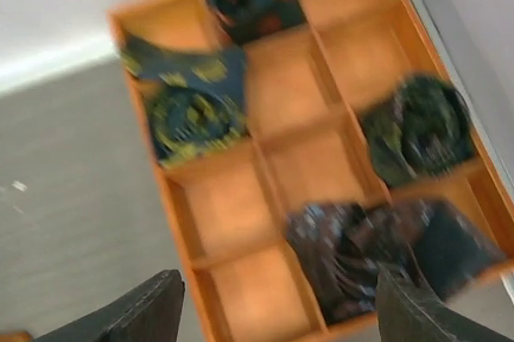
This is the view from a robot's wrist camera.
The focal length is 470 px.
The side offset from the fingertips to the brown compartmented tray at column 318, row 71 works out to 35 millimetres right.
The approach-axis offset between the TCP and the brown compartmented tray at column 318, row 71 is 317 millimetres.
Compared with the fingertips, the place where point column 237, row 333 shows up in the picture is lower.
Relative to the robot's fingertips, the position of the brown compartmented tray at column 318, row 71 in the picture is higher.
